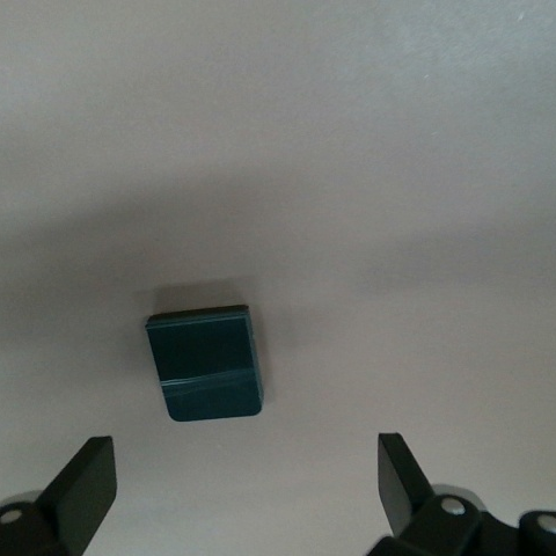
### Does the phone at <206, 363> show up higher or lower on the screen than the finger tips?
In the picture, the phone at <206, 363> appears higher than the finger tips.

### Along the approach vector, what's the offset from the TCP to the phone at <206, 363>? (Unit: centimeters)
Estimated 15.1 centimeters.

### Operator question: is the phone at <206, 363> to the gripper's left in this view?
yes

